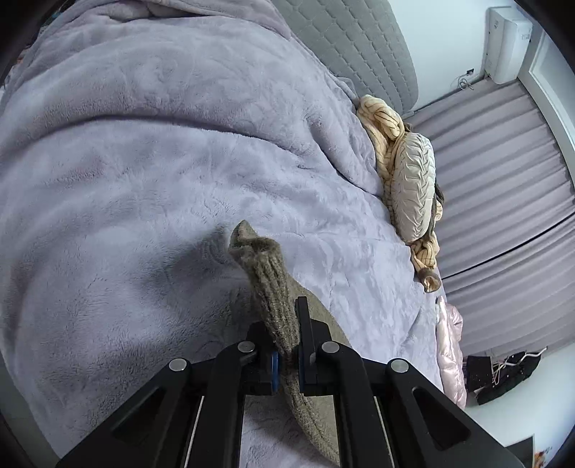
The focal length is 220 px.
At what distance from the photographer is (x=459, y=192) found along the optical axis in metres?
1.400

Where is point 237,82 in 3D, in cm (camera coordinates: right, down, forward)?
(-4.4, -13.6, 14.5)

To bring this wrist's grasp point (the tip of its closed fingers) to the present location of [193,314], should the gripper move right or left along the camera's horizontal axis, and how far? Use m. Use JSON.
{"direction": "left", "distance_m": 0.053}

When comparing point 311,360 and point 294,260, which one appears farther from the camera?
point 294,260

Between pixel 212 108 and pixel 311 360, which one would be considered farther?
pixel 212 108

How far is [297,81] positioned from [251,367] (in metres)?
0.282

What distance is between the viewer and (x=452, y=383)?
61.1 centimetres

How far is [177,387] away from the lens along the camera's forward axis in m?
0.053

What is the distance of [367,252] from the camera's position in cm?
33.4

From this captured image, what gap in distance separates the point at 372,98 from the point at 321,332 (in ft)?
2.190

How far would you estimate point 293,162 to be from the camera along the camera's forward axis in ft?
0.852

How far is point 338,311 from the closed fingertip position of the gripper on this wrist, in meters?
0.118

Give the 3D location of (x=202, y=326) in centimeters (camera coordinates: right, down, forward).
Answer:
(-4.9, 4.5, 11.4)

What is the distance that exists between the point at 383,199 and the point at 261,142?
1.862 ft

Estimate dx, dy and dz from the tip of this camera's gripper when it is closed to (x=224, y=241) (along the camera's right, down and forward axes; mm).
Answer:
(-44, -38, 14)

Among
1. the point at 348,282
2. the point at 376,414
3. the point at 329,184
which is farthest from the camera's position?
the point at 329,184

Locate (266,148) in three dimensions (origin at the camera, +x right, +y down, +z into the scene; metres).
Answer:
(-0.023, -0.097, 0.205)

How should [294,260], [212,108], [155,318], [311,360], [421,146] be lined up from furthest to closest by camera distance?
[421,146]
[294,260]
[212,108]
[155,318]
[311,360]

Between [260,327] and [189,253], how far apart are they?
0.207 ft

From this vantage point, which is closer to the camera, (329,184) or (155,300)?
(155,300)

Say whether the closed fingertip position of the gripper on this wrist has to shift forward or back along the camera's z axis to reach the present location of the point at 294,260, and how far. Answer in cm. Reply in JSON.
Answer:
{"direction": "forward", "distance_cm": 6.6}

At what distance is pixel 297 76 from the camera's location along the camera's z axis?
224 mm

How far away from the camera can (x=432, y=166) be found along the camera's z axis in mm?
527

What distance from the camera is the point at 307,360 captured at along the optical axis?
0.074m

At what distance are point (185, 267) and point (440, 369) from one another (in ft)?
3.247

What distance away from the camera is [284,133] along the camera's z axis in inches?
8.58

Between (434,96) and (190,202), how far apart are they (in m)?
2.279
